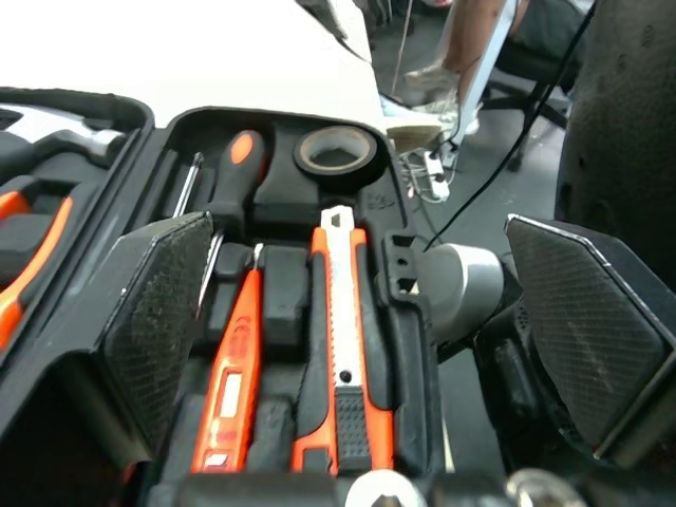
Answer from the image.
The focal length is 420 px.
Please tell me whether point [653, 284] or point [493, 268] is farther from the camera.
A) point [493, 268]
B) point [653, 284]
A

Is point [34, 185] nearer the camera than point [156, 292] is?
A) No
B) Yes
A

Quick sanity check: point [475, 252] more than 30 inches out from the camera?
A) Yes
B) No
B

Is point [75, 138] nearer to the camera than point [50, 270], or the other way round?
A) point [50, 270]
B) point [75, 138]
A

